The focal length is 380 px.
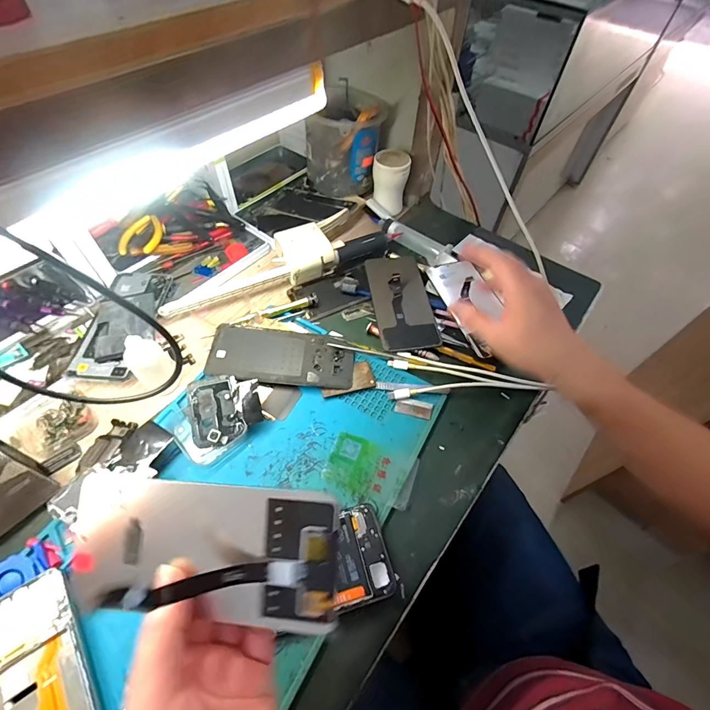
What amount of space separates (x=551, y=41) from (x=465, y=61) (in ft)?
0.811

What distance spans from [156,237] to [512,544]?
669 millimetres

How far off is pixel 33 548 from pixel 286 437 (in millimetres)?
223

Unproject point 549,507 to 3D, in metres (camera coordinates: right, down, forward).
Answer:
(0.615, 0.481, 1.185)

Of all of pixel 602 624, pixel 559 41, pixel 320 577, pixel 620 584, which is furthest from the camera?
pixel 620 584

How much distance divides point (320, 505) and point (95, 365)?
13.49 inches

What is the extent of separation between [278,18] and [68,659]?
0.482 metres

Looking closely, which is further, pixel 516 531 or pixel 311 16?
pixel 516 531

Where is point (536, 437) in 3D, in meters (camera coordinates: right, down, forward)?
(0.552, 0.249, 1.137)

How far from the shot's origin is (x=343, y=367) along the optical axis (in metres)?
0.428

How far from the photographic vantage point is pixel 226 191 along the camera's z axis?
1.794ft

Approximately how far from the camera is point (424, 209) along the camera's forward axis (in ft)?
2.007

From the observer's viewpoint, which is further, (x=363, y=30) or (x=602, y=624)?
(x=602, y=624)

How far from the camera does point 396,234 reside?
55.9cm

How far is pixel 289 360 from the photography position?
0.428m

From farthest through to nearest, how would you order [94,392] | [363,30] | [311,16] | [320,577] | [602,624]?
[602,624]
[94,392]
[363,30]
[311,16]
[320,577]

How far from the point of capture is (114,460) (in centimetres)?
34.0

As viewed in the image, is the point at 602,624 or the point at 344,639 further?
the point at 602,624

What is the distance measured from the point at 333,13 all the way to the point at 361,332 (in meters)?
0.297

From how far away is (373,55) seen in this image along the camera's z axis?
544 millimetres

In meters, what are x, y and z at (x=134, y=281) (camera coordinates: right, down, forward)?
(-0.282, -0.094, 0.479)

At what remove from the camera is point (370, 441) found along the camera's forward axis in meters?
0.383

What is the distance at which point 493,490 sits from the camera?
617mm
